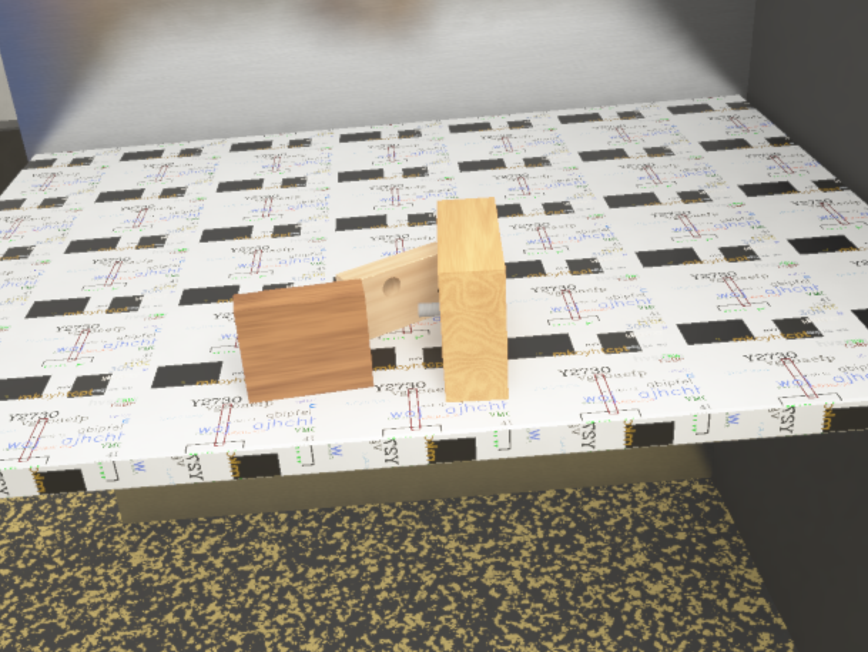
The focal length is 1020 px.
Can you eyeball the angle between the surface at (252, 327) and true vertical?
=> Around 0°.
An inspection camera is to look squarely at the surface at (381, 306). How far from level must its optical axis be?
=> Around 0°.
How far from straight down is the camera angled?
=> Around 61°.
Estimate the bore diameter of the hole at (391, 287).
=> Around 1.9 centimeters.
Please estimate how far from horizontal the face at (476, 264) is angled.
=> Around 2°.
